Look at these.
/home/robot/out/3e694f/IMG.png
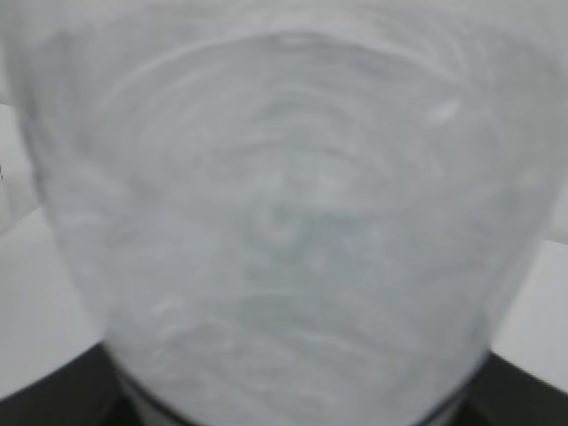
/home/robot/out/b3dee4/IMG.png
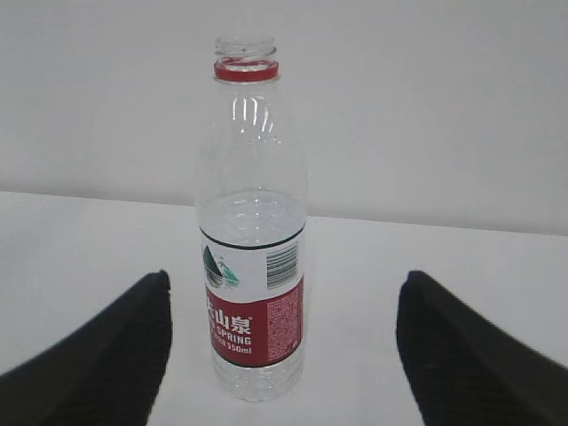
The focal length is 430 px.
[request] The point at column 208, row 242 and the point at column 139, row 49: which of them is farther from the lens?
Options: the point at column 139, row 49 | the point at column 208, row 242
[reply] the point at column 139, row 49
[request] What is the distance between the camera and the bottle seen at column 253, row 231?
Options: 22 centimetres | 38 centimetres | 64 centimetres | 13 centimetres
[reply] 22 centimetres
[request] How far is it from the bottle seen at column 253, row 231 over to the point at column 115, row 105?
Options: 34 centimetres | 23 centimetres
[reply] 34 centimetres
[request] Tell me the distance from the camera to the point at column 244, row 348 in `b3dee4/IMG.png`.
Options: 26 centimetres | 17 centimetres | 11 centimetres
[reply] 26 centimetres
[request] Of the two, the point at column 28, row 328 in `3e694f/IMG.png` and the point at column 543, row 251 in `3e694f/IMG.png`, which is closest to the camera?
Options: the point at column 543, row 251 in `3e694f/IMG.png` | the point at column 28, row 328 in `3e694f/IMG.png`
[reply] the point at column 28, row 328 in `3e694f/IMG.png`
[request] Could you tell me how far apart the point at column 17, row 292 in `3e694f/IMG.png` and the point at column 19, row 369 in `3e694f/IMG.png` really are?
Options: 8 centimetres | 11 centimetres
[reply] 8 centimetres
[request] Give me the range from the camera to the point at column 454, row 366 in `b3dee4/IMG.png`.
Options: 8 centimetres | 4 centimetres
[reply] 8 centimetres
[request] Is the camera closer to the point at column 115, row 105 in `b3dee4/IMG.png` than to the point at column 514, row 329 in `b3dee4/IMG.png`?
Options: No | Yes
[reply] No
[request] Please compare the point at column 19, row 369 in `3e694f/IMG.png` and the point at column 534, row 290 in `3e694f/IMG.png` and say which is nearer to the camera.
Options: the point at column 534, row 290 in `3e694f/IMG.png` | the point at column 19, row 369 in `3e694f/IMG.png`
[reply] the point at column 19, row 369 in `3e694f/IMG.png`
